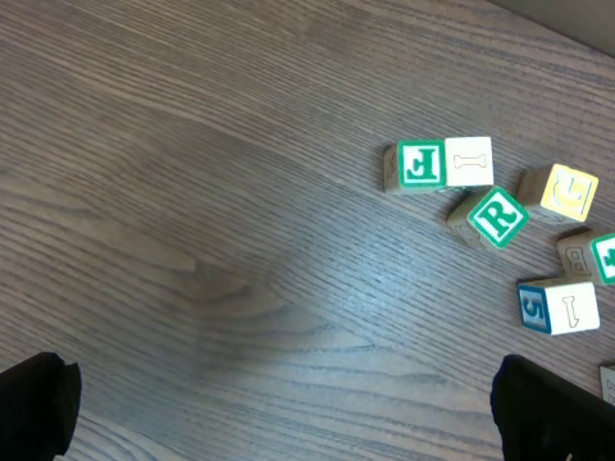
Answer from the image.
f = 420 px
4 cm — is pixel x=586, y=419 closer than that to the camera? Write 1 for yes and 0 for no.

0

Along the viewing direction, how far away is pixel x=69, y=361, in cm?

26.5 cm.

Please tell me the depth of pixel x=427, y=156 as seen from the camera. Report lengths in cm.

26.4 cm.

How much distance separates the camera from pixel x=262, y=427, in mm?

276 mm.

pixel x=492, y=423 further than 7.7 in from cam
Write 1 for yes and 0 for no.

1

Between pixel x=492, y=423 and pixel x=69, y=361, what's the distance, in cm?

28.8 cm.

